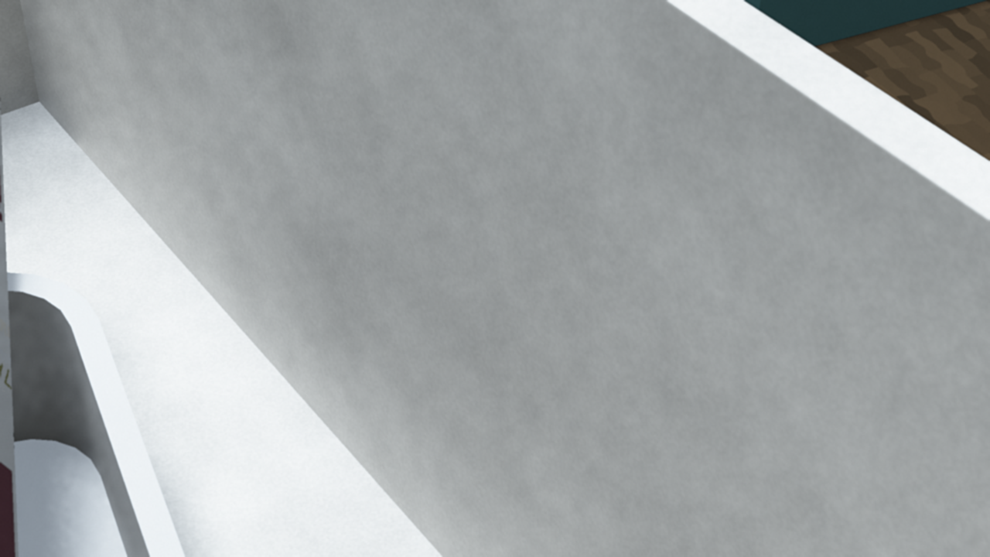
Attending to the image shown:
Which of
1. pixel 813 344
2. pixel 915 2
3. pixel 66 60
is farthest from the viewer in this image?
pixel 915 2

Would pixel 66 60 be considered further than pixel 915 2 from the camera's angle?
No

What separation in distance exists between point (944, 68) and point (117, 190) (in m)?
1.328

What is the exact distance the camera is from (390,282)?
1.073 ft

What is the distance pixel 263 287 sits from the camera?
15.25 inches

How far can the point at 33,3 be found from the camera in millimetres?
450

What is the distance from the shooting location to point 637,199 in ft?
0.797

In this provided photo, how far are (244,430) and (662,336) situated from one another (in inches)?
6.34

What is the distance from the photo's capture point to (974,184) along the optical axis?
0.626 ft

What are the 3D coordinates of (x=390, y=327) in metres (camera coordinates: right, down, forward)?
(-0.021, 0.010, 0.335)

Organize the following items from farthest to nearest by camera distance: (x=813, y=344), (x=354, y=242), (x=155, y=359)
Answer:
(x=155, y=359), (x=354, y=242), (x=813, y=344)

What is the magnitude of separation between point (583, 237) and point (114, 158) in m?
0.220

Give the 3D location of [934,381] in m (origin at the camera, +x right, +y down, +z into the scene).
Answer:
(0.055, 0.013, 0.204)

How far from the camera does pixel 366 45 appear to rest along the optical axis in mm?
296

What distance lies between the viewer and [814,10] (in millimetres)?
1630

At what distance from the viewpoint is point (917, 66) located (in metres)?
1.645

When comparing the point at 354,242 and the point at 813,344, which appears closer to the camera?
the point at 813,344

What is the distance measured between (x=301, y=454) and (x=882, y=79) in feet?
4.393

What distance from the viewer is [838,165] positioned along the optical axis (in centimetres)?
20.3

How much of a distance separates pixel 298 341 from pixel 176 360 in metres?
0.039

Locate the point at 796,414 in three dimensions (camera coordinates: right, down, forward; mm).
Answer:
(42, 19, 231)

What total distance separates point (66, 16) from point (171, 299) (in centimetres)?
8.1

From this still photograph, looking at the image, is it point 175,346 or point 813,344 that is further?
point 175,346
